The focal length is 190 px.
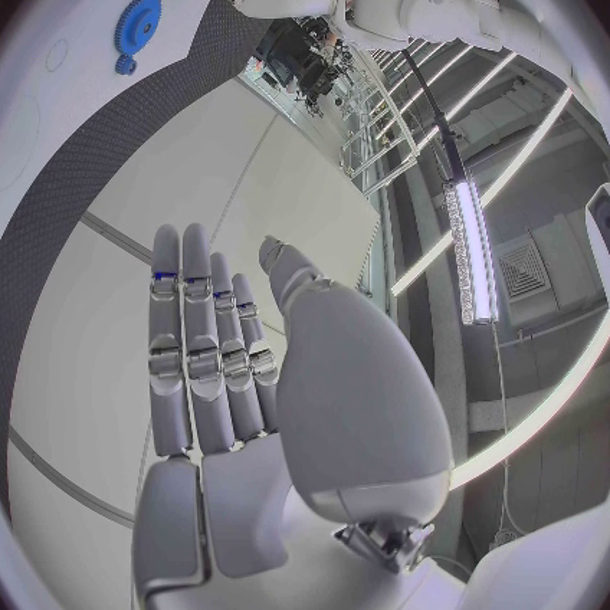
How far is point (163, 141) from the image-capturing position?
0.76 metres

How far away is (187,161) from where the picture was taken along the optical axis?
2.772 ft

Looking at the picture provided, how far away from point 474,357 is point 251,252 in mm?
2202

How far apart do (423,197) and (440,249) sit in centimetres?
158.8

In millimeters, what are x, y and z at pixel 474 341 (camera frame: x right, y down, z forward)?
(1790, 288, 1589)

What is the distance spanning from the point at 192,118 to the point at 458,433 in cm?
280.8

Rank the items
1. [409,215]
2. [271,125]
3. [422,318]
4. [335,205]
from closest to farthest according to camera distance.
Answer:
[271,125]
[335,205]
[422,318]
[409,215]

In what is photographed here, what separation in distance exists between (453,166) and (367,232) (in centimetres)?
99.6

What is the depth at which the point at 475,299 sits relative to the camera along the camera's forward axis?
0.42 meters

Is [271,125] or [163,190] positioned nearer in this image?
[163,190]

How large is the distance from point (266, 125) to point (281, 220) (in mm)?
506

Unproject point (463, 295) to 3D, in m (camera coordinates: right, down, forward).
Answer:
(0.454, -0.026, 0.449)

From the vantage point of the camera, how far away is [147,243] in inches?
31.87

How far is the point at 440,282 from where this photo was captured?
2150 mm

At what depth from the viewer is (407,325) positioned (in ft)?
7.45

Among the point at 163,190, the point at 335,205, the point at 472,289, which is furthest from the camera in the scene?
the point at 335,205

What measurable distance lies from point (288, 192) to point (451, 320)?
206.6 cm

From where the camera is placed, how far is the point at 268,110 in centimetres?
98.8

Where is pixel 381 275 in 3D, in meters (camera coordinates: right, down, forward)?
(1.093, -0.341, 2.639)

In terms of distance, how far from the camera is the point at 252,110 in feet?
3.11

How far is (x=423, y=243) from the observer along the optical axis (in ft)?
7.88

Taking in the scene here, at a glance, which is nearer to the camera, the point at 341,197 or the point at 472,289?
the point at 472,289

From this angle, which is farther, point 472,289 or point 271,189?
point 271,189
